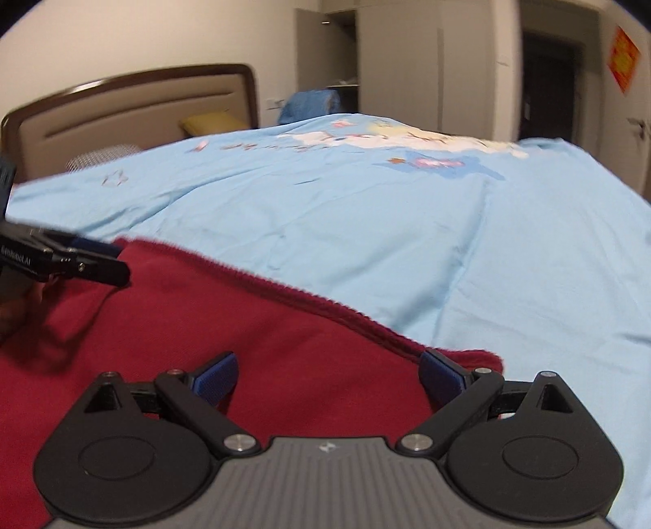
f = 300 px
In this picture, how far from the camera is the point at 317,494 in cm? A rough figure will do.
Approximately 4 cm

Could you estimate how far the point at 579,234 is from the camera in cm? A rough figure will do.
Approximately 27 cm

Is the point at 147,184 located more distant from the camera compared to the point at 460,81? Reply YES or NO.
NO

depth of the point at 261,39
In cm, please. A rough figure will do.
Approximately 196 cm

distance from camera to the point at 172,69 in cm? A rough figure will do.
Approximately 139 cm

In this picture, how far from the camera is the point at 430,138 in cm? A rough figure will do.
Approximately 106 cm

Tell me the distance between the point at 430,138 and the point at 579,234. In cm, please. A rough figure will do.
Approximately 94 cm

